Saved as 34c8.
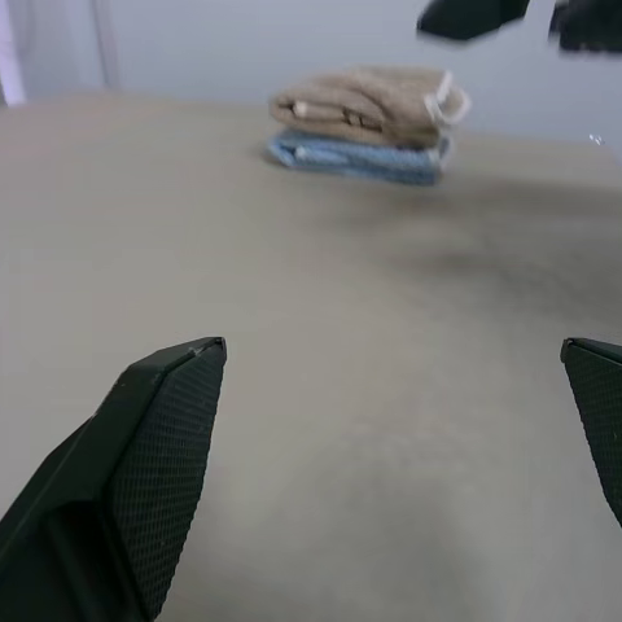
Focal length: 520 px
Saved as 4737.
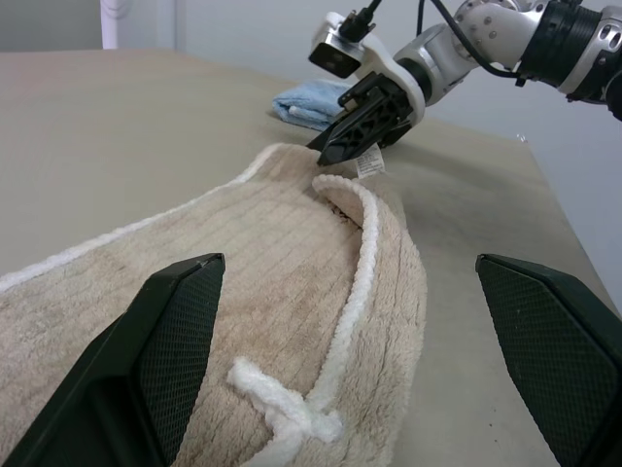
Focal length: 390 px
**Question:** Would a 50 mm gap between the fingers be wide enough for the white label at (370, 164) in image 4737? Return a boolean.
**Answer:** true

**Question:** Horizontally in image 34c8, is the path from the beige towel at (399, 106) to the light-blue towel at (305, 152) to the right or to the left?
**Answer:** left

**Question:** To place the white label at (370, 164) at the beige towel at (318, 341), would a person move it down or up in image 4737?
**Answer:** down

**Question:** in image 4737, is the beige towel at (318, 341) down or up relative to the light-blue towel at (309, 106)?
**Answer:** down

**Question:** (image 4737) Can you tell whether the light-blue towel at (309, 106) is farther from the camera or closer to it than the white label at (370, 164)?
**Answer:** farther

